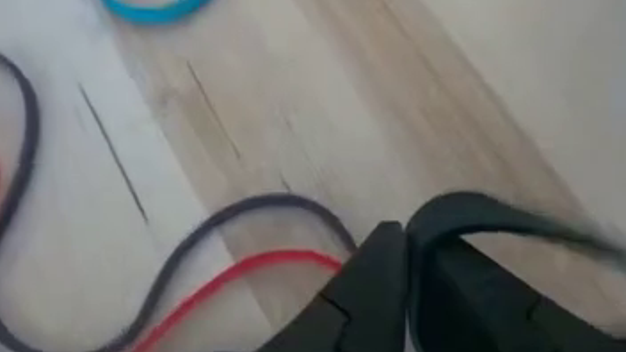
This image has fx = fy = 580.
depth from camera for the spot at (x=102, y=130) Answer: 131 mm
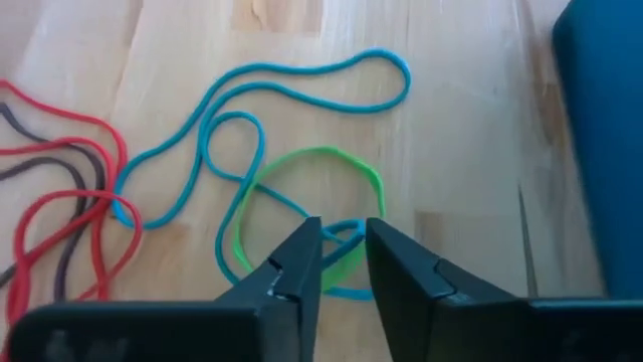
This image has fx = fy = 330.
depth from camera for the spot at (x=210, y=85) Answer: 145 mm
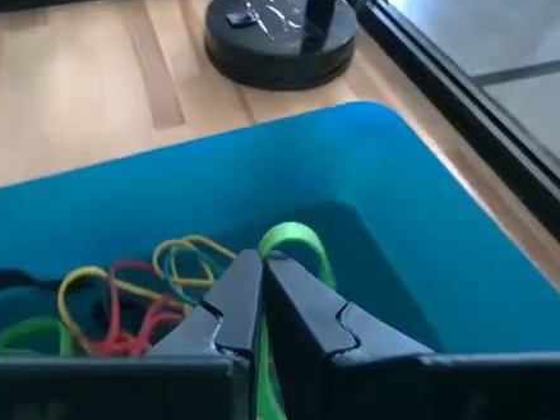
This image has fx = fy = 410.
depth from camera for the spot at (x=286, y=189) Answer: 236 mm
